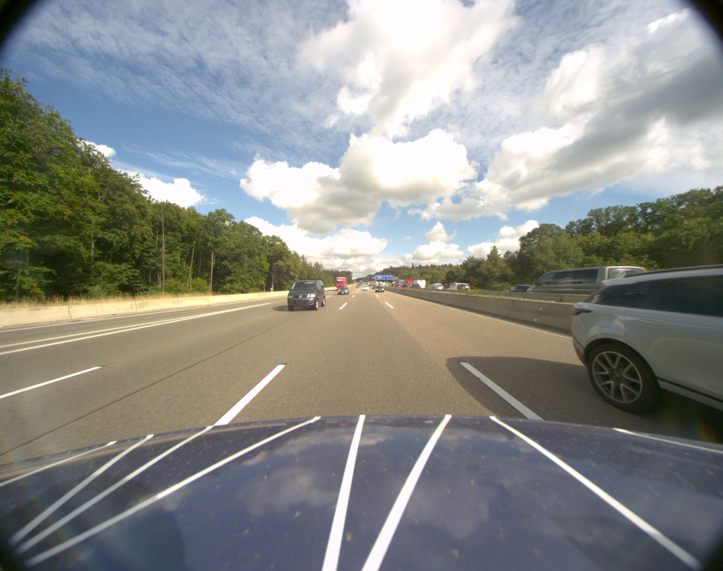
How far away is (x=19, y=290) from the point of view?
30.2 metres

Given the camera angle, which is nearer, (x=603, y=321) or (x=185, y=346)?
(x=603, y=321)

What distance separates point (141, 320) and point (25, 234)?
29856 mm

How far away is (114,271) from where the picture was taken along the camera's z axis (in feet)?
136

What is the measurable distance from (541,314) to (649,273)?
8.74 metres

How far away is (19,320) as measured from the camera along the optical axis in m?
11.5

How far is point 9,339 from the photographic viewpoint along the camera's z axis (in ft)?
30.3

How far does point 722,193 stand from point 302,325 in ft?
320

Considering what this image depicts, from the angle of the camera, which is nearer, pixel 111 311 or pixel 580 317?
pixel 580 317

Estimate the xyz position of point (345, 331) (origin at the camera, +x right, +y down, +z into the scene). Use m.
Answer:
(-0.65, 1.57, 9.31)

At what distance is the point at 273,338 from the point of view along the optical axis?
8.24 m

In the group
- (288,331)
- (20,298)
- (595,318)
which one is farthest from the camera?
(20,298)

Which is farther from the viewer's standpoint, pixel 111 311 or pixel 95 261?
pixel 95 261

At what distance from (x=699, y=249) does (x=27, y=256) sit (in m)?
89.1

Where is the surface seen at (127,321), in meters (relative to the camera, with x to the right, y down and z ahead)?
(-12.68, 1.79, 13.68)

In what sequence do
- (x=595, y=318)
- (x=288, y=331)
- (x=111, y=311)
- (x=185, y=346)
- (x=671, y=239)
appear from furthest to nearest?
(x=671, y=239) > (x=111, y=311) > (x=288, y=331) > (x=185, y=346) > (x=595, y=318)

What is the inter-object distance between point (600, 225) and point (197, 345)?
95969 mm

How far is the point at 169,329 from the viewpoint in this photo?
10.7 meters

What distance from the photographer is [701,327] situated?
2736mm

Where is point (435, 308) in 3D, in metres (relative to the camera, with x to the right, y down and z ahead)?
(4.76, 1.34, 16.65)

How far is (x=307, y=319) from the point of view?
514 inches

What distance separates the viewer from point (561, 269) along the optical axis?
45.8m

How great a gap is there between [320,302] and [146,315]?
11022mm
